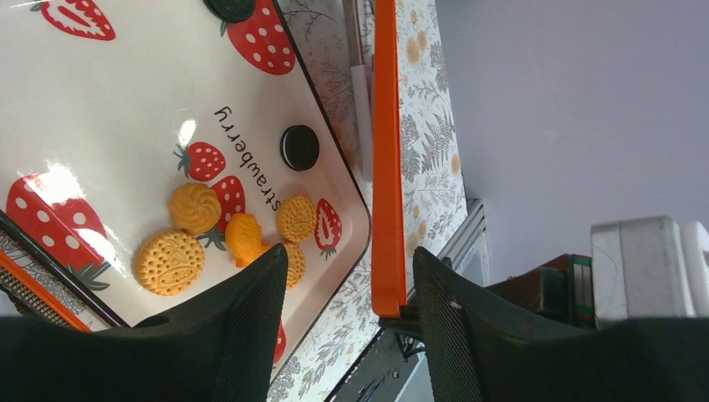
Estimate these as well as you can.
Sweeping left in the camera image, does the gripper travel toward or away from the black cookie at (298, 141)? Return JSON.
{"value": "toward"}

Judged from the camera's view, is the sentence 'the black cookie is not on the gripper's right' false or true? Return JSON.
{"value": "true"}

